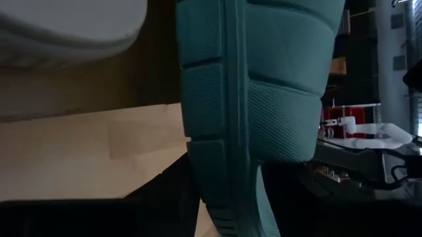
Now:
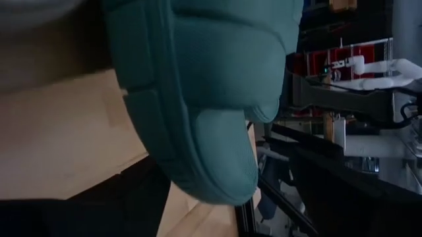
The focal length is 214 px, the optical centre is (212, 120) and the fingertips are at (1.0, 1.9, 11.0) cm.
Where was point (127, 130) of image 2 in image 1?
[126, 164]
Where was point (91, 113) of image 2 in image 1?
[95, 143]
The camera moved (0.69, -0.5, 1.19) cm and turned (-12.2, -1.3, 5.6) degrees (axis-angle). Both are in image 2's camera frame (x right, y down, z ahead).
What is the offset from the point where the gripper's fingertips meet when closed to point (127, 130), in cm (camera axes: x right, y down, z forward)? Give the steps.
In image 1: (126, 164)
Lens distortion: small
With the camera's turn undone = (126, 164) rotated by (12.2, 1.3, -5.6) degrees = (136, 125)
Disparity in x = 136 - 127 = 9 px, too small to triangulate
Depth by eye ≈ 27.3 cm
Right of the camera = (x - centre x) · depth / focal length = (127 - 212) · 27.3 / 214 = -10.8 cm
Down from the camera = (y - centre y) · depth / focal length = (130 - 120) · 27.3 / 214 = 1.3 cm
Offset = (right, down, depth) - fingertips = (-10.8, 1.3, 27.3) - (1.0, 1.9, 11.0) = (-11.8, -0.6, 16.3) cm
Is that point where the fingertips would close? no
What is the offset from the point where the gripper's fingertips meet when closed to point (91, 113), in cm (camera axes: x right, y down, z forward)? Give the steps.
In image 1: (95, 143)
Lens distortion: small, but the point shifts too little to triangulate reliably
Depth by eye ≈ 23.4 cm
Right of the camera = (x - centre x) · depth / focal length = (91 - 212) · 23.4 / 214 = -13.2 cm
Down from the camera = (y - centre y) · depth / focal length = (113 - 120) · 23.4 / 214 = -0.8 cm
Offset = (right, down, depth) - fingertips = (-13.2, -0.8, 23.4) - (1.0, 1.9, 11.0) = (-14.2, -2.7, 12.4) cm
Is that point where the fingertips would close? no
